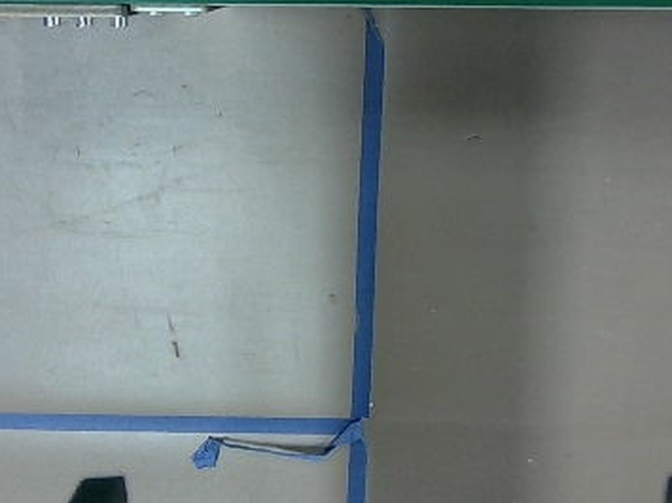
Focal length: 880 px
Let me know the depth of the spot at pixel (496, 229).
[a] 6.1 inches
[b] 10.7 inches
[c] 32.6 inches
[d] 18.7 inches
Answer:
d
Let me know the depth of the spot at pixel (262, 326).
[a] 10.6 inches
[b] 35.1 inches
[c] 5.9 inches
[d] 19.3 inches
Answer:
d
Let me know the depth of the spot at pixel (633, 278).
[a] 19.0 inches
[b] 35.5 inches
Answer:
a
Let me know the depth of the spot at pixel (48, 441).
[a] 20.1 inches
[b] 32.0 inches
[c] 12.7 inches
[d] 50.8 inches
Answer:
a
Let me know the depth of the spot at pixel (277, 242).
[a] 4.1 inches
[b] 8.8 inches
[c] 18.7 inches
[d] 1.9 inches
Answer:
c
